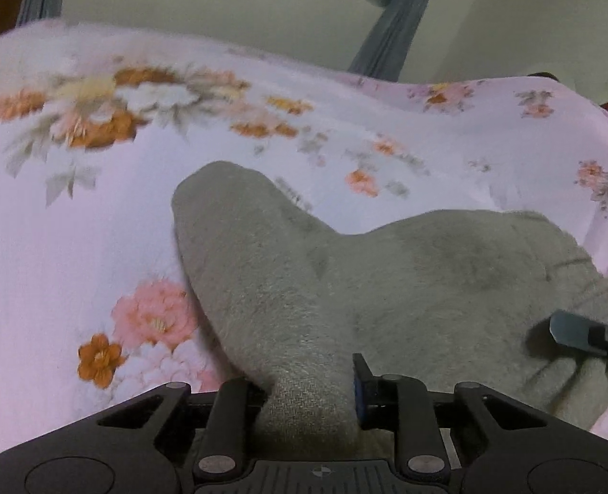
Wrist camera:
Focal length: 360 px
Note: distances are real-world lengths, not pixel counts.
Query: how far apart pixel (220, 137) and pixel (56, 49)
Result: about 55.0 cm
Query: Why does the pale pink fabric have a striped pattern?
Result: The pale pink fabric isn't striped; it has a floral pattern.
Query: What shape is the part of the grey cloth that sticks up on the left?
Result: It is a tall, rounded hump, a bit like a thumb.
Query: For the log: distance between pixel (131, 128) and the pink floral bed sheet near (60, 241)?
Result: about 21.3 cm
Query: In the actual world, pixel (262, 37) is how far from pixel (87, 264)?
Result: about 181.1 cm
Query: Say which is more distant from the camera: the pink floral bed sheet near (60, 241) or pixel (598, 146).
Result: pixel (598, 146)
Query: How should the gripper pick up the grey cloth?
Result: Pinch a raised fold of the cloth between the jaws and lift it slowly so it doesn't slip or drag the fabric beneath it.
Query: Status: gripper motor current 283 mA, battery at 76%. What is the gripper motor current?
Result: 283 mA
